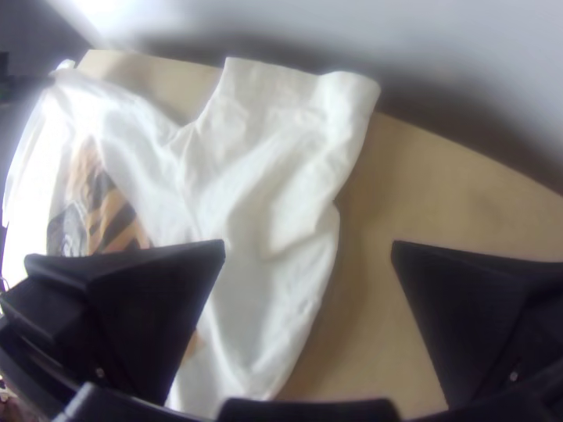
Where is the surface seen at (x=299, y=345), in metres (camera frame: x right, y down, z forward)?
(0.011, 0.098, 0.177)

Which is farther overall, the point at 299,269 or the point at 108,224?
the point at 108,224

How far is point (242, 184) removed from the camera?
19.7 cm

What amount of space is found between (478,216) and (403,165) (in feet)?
0.238

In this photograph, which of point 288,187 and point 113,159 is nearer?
point 288,187

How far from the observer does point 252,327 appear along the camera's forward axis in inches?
6.84

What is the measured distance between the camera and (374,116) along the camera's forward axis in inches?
8.04

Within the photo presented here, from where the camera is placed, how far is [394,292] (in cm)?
17.3

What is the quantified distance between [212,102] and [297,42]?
0.184 metres

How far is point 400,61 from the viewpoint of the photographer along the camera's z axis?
248 millimetres

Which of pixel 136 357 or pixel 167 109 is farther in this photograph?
pixel 167 109

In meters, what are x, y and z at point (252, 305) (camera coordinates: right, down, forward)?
(-0.020, 0.065, 0.177)

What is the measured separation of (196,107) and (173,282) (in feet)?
0.798

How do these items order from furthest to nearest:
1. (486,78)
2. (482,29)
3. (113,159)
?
1. (113,159)
2. (486,78)
3. (482,29)

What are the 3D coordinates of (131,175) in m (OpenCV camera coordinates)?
(-0.173, -0.035, 0.272)

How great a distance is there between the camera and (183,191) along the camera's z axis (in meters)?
0.231

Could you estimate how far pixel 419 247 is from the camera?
0.084m

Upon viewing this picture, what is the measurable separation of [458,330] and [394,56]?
0.956 ft

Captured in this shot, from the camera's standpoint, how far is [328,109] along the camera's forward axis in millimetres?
188

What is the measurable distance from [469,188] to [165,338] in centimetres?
20.9

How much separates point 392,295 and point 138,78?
1.401 ft

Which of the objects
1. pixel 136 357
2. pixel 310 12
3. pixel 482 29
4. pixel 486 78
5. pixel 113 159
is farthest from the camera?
pixel 113 159

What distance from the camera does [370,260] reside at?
0.183 metres
